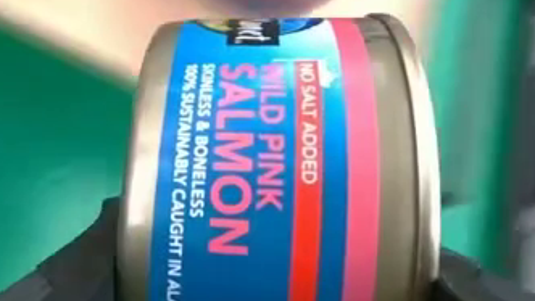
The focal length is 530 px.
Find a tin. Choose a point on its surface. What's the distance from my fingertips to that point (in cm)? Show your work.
Where the fingertips would meet: at (243, 226), depth ≈ 10.9 cm
Tin: at (277, 256), depth ≈ 7.3 cm
Forward = object depth − fingertip depth = 7.3 − 10.9 = -3.6 cm
Right of the fingertips ≈ 0.1 cm
Down from the fingertips ≈ -0.2 cm
Straight-line distance = √(forward² + right² + down²) = √((-3.6)² + 0.1² + (-0.2)²) = 3.6 cm
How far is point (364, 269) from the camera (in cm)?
7.3
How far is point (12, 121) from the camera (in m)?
0.317
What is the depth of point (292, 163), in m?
0.075
